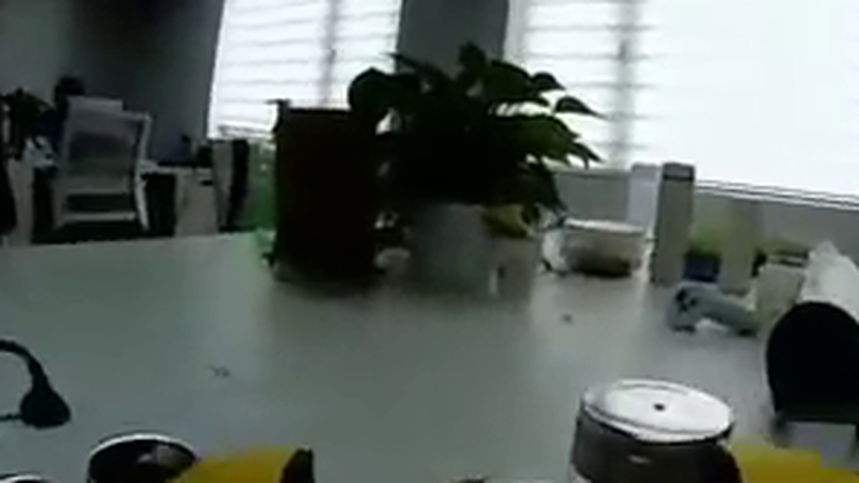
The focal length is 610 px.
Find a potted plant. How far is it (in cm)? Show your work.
Pixel: (473, 138)
Edges: (382, 192), (573, 129)
Size in pixels = √((573 − 382)² + (192 − 129)²) = 201 px
Actual size ≈ 30.3 cm
Depth = focal length × actual size / size in pixels = 610 × 30.3 / 201 = 92.0 cm
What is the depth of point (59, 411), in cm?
30.7
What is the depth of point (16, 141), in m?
2.204
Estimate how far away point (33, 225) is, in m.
2.143
